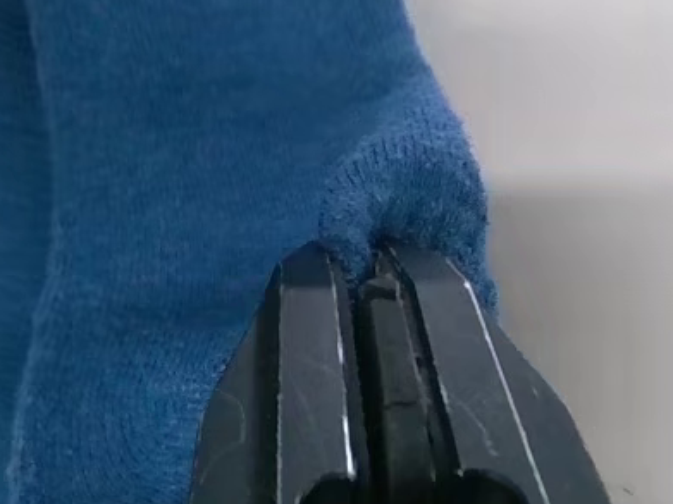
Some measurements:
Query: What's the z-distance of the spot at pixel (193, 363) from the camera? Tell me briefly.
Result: Its depth is about 9.9 centimetres.
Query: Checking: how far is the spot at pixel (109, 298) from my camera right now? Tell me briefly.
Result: The camera is 10.3 centimetres from the spot at pixel (109, 298).
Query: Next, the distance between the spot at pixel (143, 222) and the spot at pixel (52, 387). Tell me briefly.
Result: 2.9 centimetres or so.
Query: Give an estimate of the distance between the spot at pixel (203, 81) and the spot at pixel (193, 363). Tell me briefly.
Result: Just about 5.2 centimetres.
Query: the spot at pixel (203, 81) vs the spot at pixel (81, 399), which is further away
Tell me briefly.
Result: I think the spot at pixel (203, 81).
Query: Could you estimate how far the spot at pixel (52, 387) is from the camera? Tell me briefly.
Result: About 9.7 centimetres from the camera.
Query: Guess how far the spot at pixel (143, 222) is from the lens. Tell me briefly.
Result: Maybe 10.9 centimetres.
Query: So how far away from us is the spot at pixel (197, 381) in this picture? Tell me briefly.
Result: 9.8 centimetres or so.
